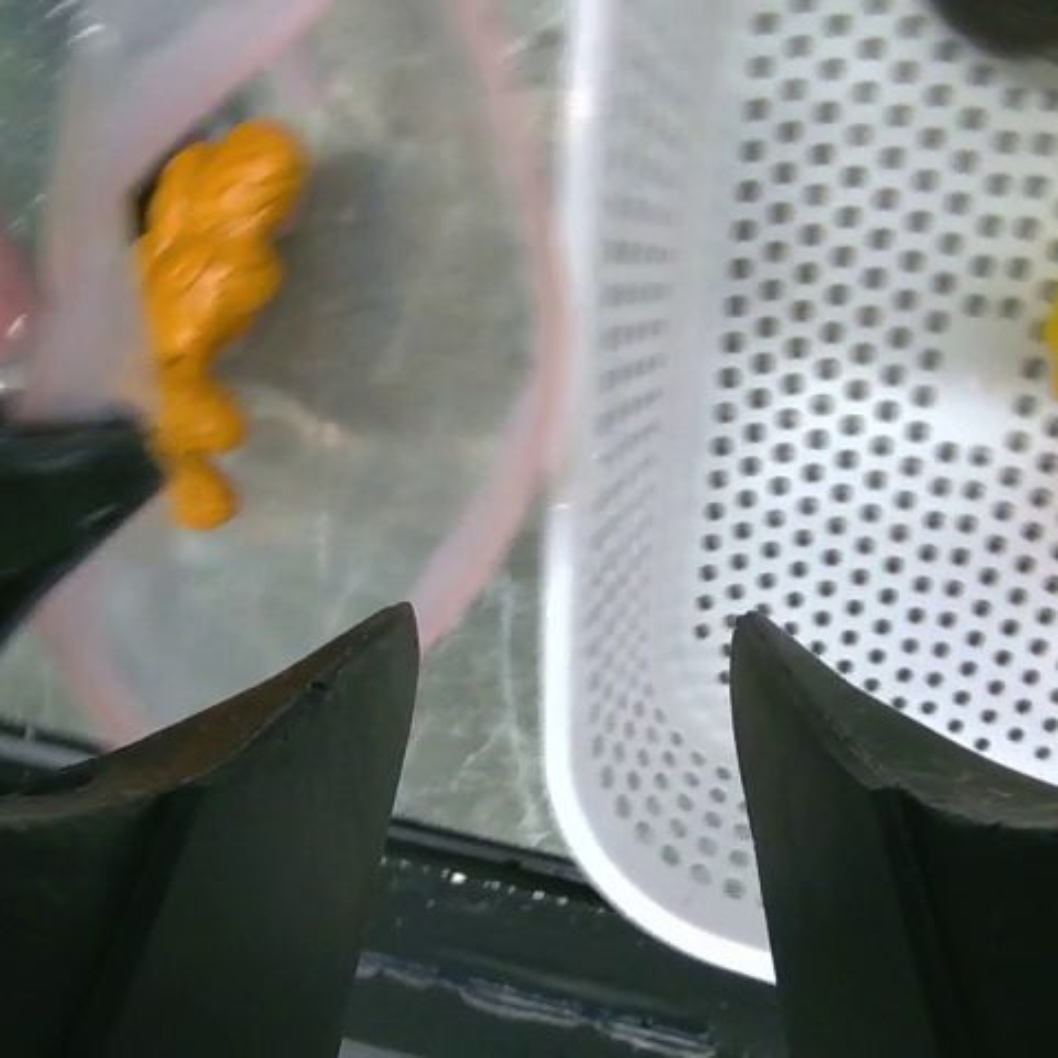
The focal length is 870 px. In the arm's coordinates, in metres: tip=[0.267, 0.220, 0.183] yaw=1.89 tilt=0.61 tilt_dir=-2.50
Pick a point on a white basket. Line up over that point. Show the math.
White basket: pixel (834, 208)
Spot straight below the gripper: (692, 438)
Gap right in the image ≈ 0.043 m
Gap up in the image ≈ 0.076 m
Image right, in the arm's axes = (cos(yaw), sin(yaw)) = (cos(1.89), sin(1.89)) = (-0.314, 0.949)
Image up, in the arm's axes = (-sin(yaw), cos(yaw)) = (-0.949, -0.314)
Move = gap right · image right + gap up · image up = 0.043 · (-0.314, 0.949) + 0.076 · (-0.949, -0.314) = (-0.086, 0.017) m
Target = tip + move = (0.267, 0.220) + (-0.086, 0.017) = (0.181, 0.237) m
Distance to move = √((-0.086)² + 0.017²) = 0.088 m
Lined up to begin with (within 0.02 m)? 0.088 ≥ 0.02, so no
